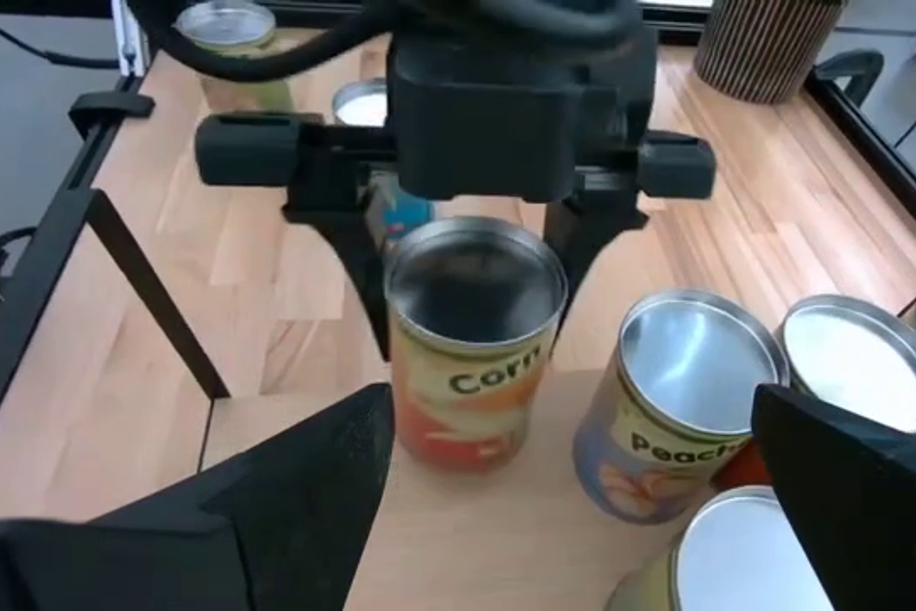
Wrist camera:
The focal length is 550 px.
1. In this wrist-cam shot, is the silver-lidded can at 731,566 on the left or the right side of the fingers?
Right
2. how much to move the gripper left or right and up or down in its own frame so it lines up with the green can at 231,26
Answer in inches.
9.3 in left / 4.4 in up
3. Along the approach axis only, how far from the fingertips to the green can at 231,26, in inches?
14.3 in
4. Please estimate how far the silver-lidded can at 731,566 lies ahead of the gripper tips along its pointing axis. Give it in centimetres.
3.3 cm
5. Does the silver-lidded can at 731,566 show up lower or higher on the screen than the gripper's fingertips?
Lower
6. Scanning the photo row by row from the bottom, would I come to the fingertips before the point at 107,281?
Yes
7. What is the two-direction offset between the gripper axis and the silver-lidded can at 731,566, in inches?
2.0 in right / 3.0 in down
